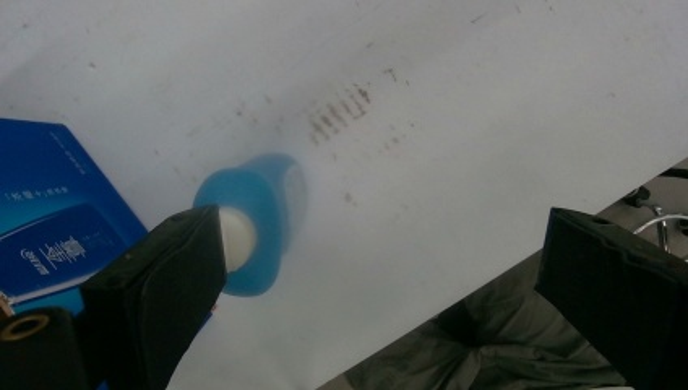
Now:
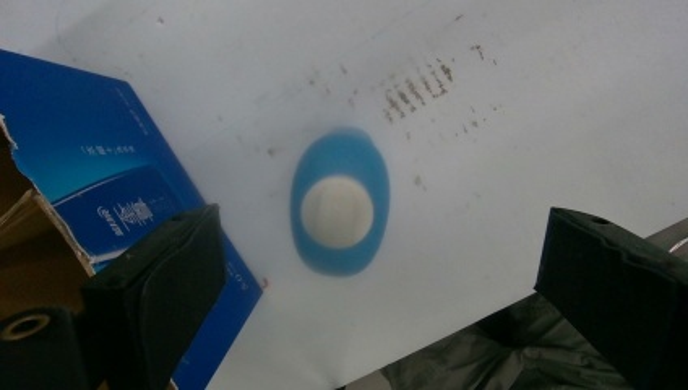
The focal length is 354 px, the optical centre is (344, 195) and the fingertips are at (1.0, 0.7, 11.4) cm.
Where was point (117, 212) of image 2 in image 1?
[44, 252]
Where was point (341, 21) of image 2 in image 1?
[261, 56]
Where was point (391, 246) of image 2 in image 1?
[330, 260]
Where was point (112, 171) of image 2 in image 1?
[40, 213]
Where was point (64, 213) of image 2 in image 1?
out of view
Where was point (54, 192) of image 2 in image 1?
out of view
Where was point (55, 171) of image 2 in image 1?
out of view
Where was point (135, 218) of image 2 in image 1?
[64, 256]
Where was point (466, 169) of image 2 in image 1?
[392, 183]
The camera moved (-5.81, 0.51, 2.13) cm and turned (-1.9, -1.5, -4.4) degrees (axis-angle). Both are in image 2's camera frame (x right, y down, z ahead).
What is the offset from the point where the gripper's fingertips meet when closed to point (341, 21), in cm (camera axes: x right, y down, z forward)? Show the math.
Match in image 1: (261, 56)
Lens distortion: small
Without the rotation = (261, 56) rotated by (1.9, 1.5, 4.4) degrees = (281, 37)
Disparity in x = 281 − 341 = -60 px
Pixels from centre = 281 − 344 = -63 px
Depth = (focal length × move right − pixels from centre × move ahead) / disparity = (354 × (-5.81) − (-63) × 2.13) / (-60) = (-2056.74 − (-134.19)) / (-60) = -1922.55 / (-60) = 32.0 cm
Right of the camera = (x − centre x) × depth / focal length = (341 − 344) × 32.0 / 354 = -0.3 cm
Down from the camera = (y − centre y) × depth / focal length = (21 − 195) × 32.0 / 354 = -15.7 cm
Offset = (right, down, depth) − fingertips = (-0.3, -15.7, 32.0) − (1.0, 0.7, 11.4) = (-1.3, -16.4, 20.6) cm
Is that point where the fingertips would close? no
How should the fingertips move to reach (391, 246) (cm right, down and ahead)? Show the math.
Match in image 1: (330, 260)
Lens distortion: small
Without the rotation = (330, 260) rotated by (1.9, 1.5, 4.4) degrees = (335, 247)
Disparity in x = 335 − 391 = -56 px
Pixels from centre = 335 − 344 = -9 px
Depth = (focal length × move right − pixels from centre × move ahead) / disparity = (354 × (-5.81) − (-9) × 2.13) / (-56) = (-2056.74 − (-19.17)) / (-56) = -2037.57 / (-56) = 36.4 cm
Right of the camera = (x − centre x) × depth / focal length = (391 − 344) × 36.4 / 354 = 4.8 cm
Down from the camera = (y − centre y) × depth / focal length = (246 − 195) × 36.4 / 354 = 5.2 cm
Offset = (right, down, depth) − fingertips = (4.8, 5.2, 36.4) − (1.0, 0.7, 11.4) = (3.8, 4.5, 25.0) cm
Is that point where the fingertips would close? no
